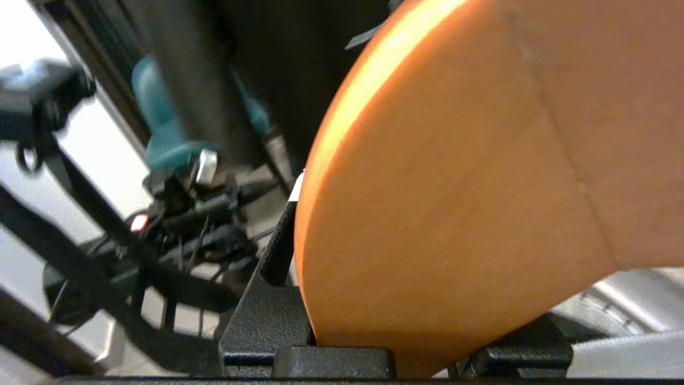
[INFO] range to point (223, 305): 37.6 centimeters
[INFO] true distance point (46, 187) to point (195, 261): 92.3 centimeters
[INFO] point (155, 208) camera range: 60.4 centimeters
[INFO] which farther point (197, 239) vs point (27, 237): point (197, 239)
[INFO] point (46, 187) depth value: 114.2 centimeters
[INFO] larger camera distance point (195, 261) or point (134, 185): point (134, 185)
